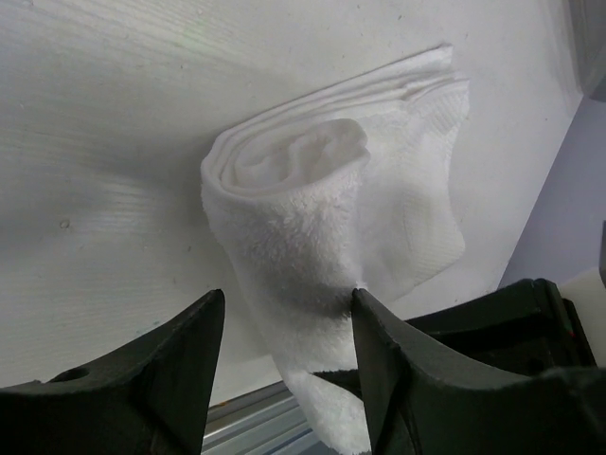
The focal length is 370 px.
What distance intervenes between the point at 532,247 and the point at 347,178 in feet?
2.400

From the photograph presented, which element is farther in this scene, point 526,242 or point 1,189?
point 526,242

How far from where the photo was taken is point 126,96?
0.525 ft

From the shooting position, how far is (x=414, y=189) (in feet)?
1.138

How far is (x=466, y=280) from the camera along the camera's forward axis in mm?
571

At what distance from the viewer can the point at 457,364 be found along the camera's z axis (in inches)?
2.93

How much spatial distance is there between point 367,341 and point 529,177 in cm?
60.2

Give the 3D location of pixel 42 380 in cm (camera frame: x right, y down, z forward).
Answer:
(-13.4, 7.5, 18.3)

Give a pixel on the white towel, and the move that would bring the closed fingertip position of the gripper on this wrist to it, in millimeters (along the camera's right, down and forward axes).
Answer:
(322,209), offset (13, -33, -4)

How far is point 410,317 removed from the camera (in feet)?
1.557

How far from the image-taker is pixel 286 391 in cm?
34.5

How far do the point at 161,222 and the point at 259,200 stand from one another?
0.079 m

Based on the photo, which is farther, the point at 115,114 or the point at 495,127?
the point at 495,127

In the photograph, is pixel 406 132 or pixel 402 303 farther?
pixel 402 303

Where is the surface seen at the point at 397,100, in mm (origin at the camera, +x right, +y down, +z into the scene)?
(69, -102, 288)

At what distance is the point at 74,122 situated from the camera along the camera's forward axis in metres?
0.151

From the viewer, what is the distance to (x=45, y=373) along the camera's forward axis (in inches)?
7.22

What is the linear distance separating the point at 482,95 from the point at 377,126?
0.172 meters
